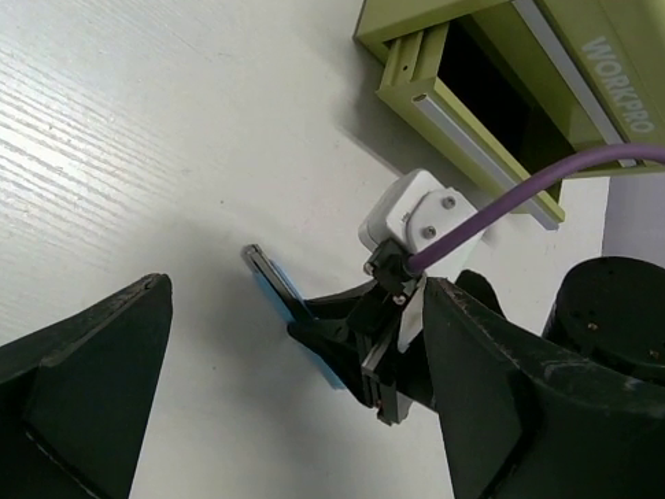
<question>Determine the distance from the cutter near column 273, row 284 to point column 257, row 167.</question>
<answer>8.0 centimetres</answer>
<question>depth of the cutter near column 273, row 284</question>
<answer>36.7 centimetres</answer>
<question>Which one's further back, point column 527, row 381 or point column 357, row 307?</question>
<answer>point column 357, row 307</answer>
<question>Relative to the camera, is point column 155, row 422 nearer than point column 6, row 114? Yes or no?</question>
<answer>no</answer>
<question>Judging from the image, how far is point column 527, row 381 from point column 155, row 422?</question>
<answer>28.1 centimetres</answer>
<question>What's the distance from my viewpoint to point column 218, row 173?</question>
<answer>34.1 centimetres</answer>
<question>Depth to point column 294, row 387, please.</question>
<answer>39.0 centimetres</answer>
